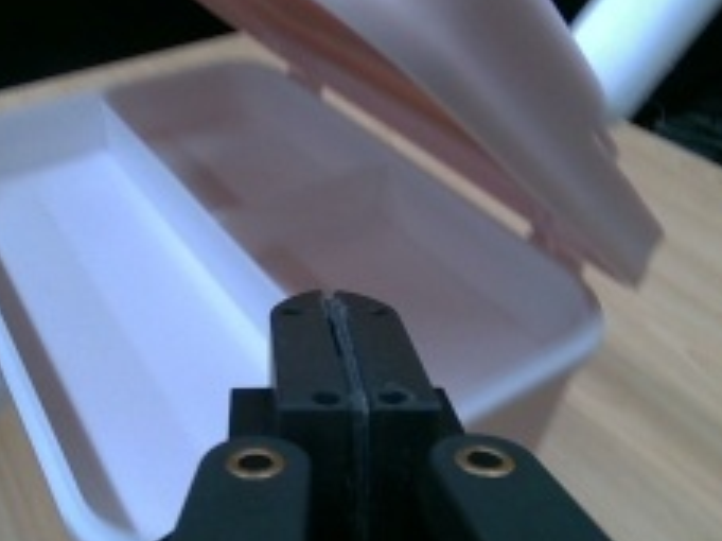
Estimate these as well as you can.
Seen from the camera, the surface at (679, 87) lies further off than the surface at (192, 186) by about 174 cm.
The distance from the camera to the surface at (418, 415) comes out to 8 cm.
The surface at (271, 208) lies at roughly 25 cm from the camera.
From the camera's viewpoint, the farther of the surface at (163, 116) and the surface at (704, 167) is the surface at (704, 167).
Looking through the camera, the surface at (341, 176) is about 26 cm away.
